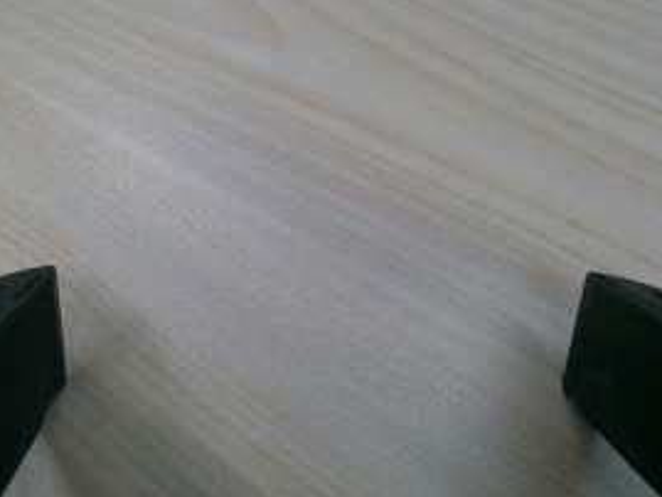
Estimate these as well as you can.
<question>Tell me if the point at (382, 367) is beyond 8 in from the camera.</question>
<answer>Nope</answer>
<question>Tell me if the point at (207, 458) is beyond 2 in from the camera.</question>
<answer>Yep</answer>
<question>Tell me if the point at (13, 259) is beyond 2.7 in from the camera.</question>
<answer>Yep</answer>
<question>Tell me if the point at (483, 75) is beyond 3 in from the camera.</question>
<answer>Yep</answer>
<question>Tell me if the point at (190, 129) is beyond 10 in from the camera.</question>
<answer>Nope</answer>
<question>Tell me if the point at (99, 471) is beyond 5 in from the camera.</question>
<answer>Nope</answer>
